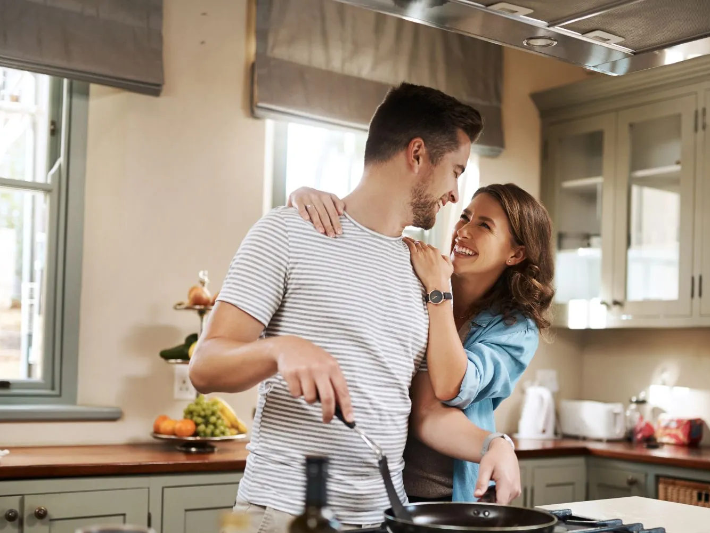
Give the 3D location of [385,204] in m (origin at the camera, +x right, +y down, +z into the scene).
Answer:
(0.06, -0.11, 1.71)

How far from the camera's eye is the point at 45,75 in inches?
129

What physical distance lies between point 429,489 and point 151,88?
2037mm

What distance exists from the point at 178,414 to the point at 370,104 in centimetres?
146

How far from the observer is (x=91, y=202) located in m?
3.35

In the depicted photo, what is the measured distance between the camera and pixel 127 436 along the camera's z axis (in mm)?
3284

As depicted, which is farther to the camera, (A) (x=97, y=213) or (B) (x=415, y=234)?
(B) (x=415, y=234)

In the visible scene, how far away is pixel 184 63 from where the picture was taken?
3.48 m

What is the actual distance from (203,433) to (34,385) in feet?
2.19

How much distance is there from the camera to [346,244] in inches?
64.4

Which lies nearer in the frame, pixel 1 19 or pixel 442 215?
pixel 1 19

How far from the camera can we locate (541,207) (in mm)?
2186

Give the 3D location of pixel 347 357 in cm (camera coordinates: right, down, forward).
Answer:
(-1, 15, 157)

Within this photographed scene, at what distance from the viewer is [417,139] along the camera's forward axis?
171 cm

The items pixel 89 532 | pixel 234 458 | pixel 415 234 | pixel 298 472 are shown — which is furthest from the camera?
pixel 415 234

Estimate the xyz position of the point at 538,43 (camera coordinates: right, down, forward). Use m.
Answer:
(0.33, -0.40, 1.67)

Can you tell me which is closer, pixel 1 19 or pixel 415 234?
pixel 1 19

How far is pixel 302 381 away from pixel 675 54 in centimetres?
98

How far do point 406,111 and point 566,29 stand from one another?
0.32 metres

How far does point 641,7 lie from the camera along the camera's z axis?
1.50 m

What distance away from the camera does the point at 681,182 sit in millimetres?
3802

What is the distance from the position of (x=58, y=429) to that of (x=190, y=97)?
1270 mm

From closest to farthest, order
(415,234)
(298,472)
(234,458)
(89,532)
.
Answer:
(89,532), (298,472), (234,458), (415,234)
